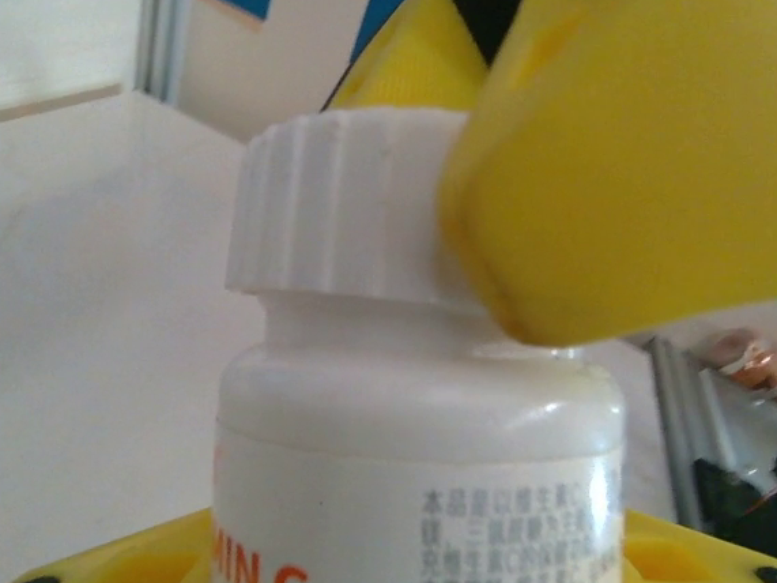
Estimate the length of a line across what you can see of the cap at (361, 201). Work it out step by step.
Real span ≈ 1.7 cm
Endpoints: (354, 296), (369, 109)
Span in pixels = √((369 - 354)² + (296 - 109)²) = 188 px
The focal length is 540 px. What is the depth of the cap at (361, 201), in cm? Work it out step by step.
Distance = focal length · real span / span in pixels = 540 · 1.7 / 188 = 4.9 cm
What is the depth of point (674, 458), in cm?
50.0
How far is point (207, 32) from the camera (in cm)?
65.4
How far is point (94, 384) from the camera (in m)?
0.334
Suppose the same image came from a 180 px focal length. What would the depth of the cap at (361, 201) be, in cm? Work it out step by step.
Distance = focal length · real span / span in pixels = 180 · 1.7 / 188 = 1.6 cm
